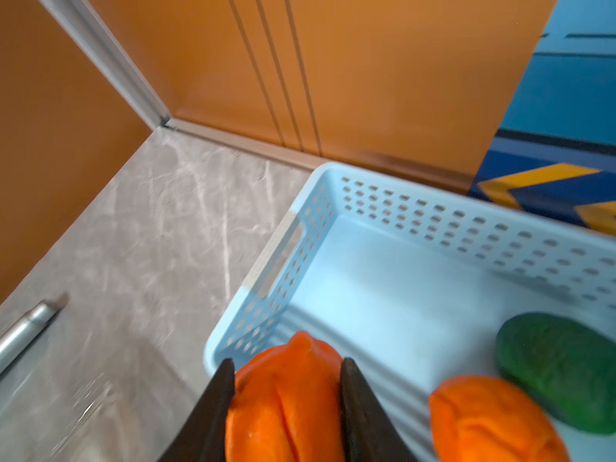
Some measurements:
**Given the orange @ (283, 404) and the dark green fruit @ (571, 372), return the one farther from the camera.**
It's the dark green fruit.

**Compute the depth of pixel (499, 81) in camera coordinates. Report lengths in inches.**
About 8.7 in from the camera.

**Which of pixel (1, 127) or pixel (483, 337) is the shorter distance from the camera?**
I'd say pixel (483, 337).

